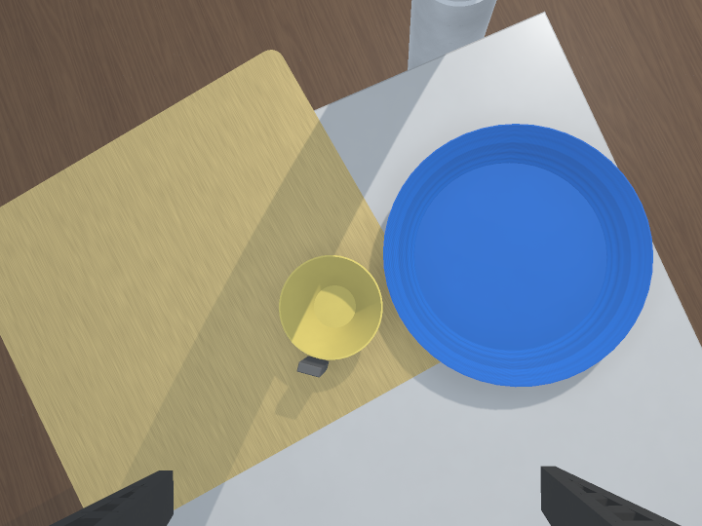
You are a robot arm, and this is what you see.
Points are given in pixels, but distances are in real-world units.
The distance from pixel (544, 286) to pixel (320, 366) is 223 millimetres.
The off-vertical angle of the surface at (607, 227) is 49°.
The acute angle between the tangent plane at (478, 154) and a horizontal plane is 42°.
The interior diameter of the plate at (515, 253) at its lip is 237 millimetres.
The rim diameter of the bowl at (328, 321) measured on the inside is 91 millimetres.
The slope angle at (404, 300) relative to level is 42°.
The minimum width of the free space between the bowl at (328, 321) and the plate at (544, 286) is 12 millimetres.
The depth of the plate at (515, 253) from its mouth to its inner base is 26 millimetres.
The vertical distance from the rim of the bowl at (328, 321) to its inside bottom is 35 millimetres.
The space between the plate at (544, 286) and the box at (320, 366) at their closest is 81 millimetres.
